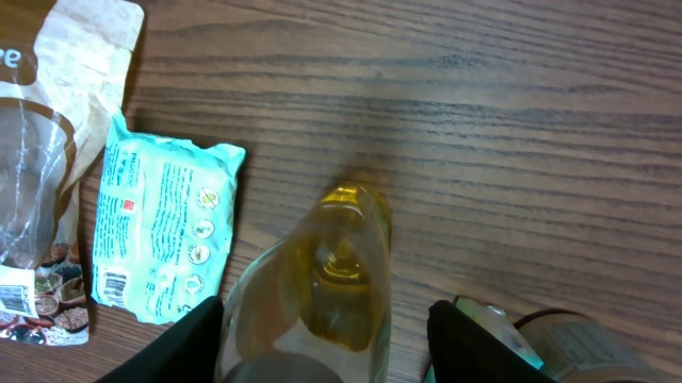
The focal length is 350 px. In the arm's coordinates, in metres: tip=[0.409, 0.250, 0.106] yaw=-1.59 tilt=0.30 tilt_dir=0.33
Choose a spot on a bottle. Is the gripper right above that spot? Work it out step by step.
Bottle: at (306, 322)
Going straight down, the gripper lands at: (358, 222)
Gap right in the picture ≈ -0.003 m
Gap up in the picture ≈ 0.013 m (as if seen from straight overhead; perspective puts the point's pixel below the landing spot)
Picture right, in the arm's axes = (cos(yaw), sin(yaw)) = (cos(-1.59), sin(-1.59)) = (-0.019, -1.000)
Picture up, in the arm's axes = (-sin(yaw), cos(yaw)) = (1.000, -0.019)
Move = gap right × picture right + gap up × picture up = -0.003 × (-0.019, -1.000) + 0.013 × (1.000, -0.019) = (0.013, 0.003) m
Target = tip + move = (0.409, 0.250) + (0.013, 0.003) = (0.422, 0.253) m
Distance to move = √(0.013² + 0.003²) = 0.013 m
Lined up (within 0.02 m)? 0.013 < 0.02, so yes
